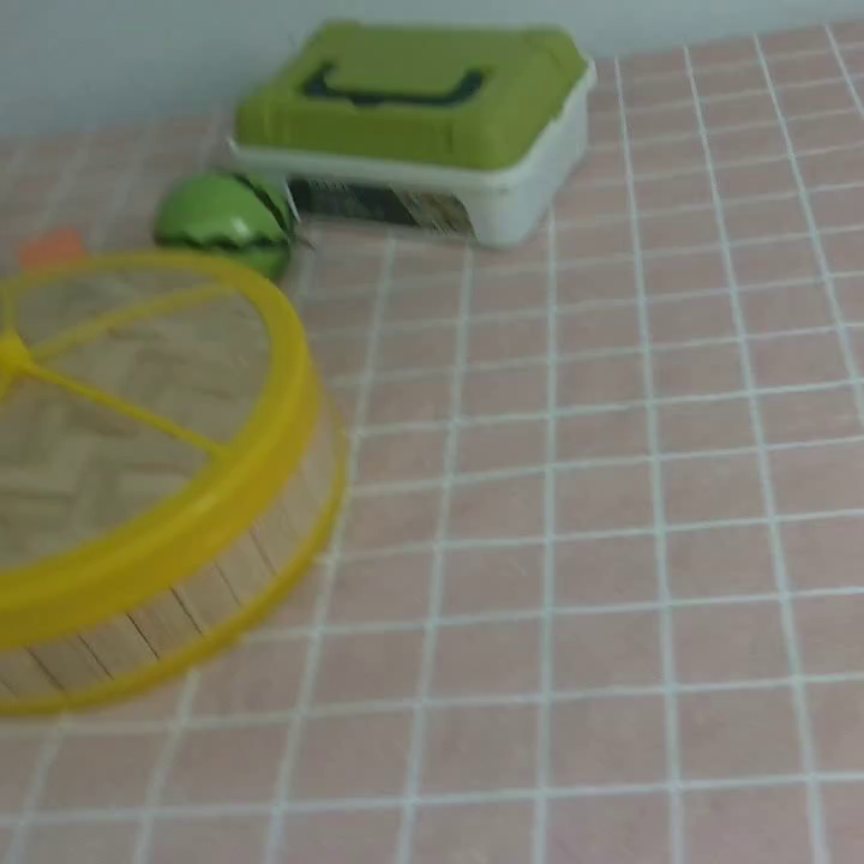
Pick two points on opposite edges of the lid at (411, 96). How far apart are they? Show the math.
True span: about 18.3 cm
Edge pixels: (253, 91), (565, 101)
Apparent span = sqrt((565 - 253)^2 + (101 - 91)^2) = 312 px
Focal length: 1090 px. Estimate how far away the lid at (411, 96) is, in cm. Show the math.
Distance = focal length * true span / apparent span = 1090 * 18.3 / 312 = 63.9 cm
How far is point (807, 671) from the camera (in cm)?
42.2
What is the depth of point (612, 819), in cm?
39.2
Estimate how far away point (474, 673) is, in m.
0.439
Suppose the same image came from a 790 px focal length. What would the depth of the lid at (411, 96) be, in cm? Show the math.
Distance = focal length * true span / apparent span = 790 * 18.3 / 312 = 46.3 cm
